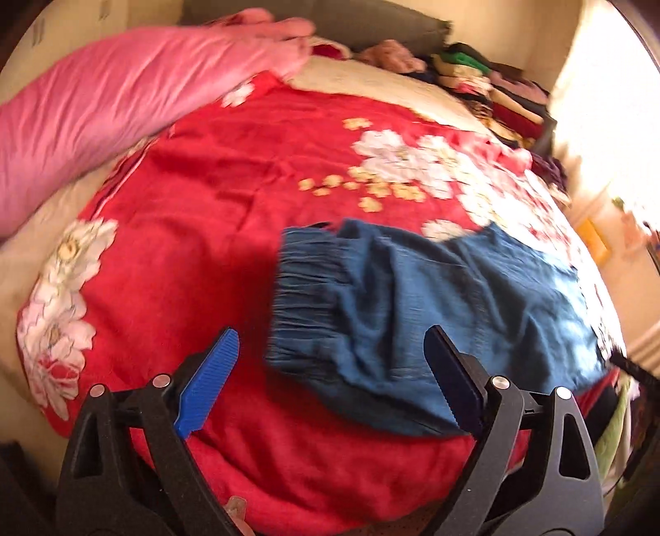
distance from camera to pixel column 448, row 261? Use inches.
Depth: 8.4 inches.
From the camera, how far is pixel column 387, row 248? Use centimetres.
17.5 centimetres, roughly.
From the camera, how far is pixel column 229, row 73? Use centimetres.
Roughly 39.2 centimetres.
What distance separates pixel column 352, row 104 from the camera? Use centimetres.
Around 46.6 centimetres.
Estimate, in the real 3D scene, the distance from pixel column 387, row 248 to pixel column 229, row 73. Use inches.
Estimated: 20.0 inches.
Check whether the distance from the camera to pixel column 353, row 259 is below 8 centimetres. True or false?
false
